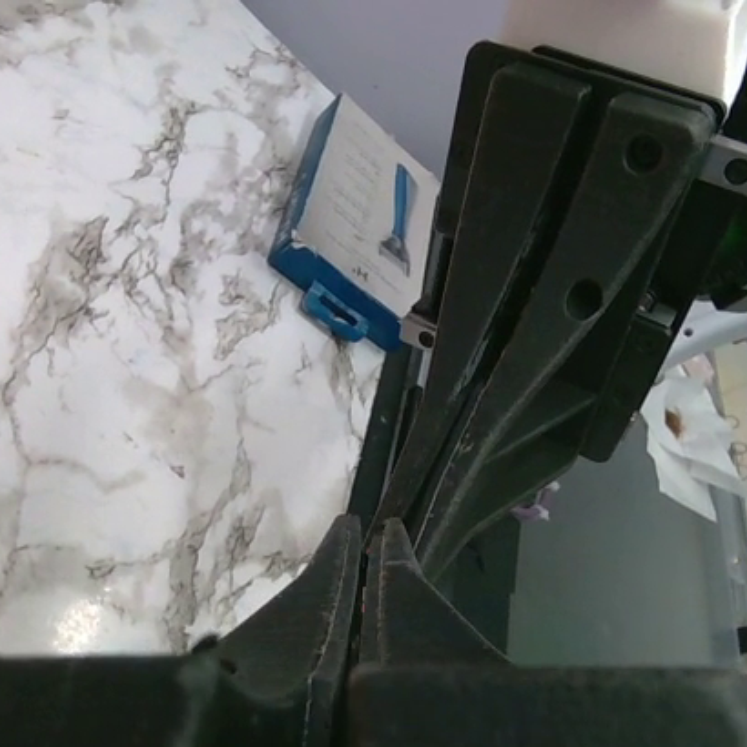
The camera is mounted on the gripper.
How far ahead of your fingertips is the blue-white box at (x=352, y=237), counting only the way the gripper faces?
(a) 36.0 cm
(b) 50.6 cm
a
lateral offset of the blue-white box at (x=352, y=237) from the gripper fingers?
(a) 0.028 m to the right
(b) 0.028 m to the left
b
